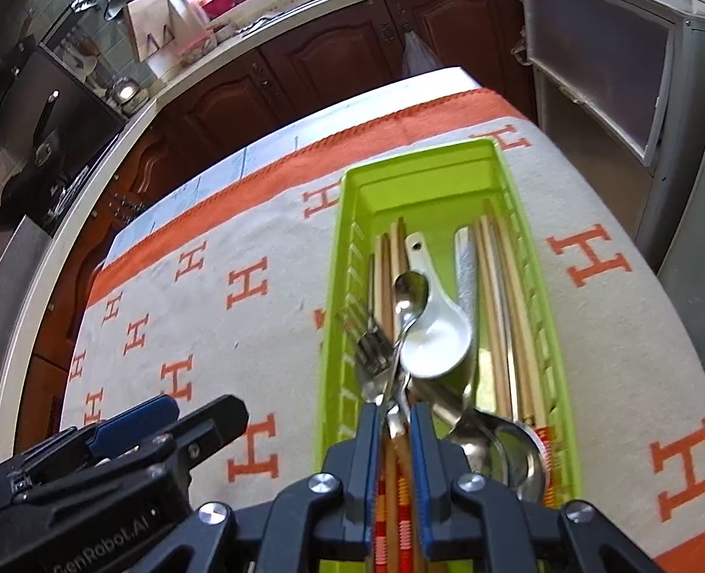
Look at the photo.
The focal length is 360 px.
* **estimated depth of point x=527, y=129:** 11.6 inches.
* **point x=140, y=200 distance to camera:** 30.8 inches.
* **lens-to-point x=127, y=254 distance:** 19.5 inches.
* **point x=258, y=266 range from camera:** 12.7 inches.
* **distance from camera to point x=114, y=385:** 13.2 inches.
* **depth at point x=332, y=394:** 7.0 inches.
